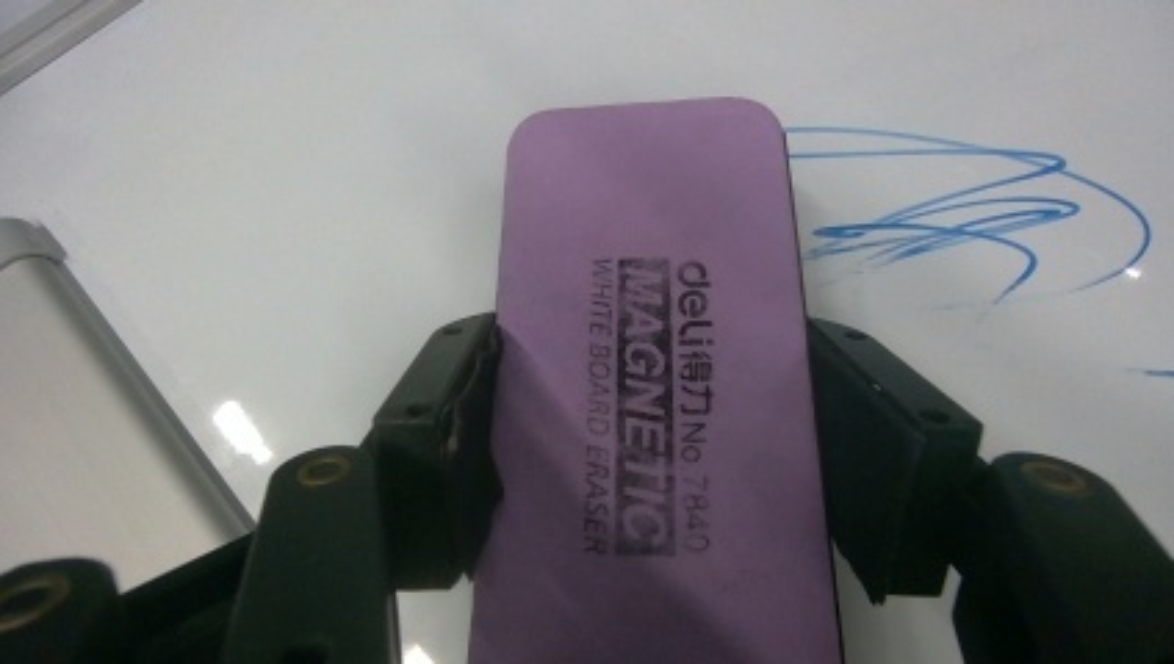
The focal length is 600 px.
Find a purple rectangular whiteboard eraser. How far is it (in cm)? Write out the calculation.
Pixel: (657, 554)
Opposite edges: (499, 381), (807, 381)
Apparent size = 807 - 499 = 308 px
Actual size ≈ 4.3 cm
Depth = focal length * actual size / apparent size = 600 * 4.3 / 308 = 8.4 cm
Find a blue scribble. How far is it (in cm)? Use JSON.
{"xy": [915, 231], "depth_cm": 13.0}
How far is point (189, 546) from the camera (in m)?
0.116
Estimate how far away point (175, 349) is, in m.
0.135
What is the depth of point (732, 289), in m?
0.086
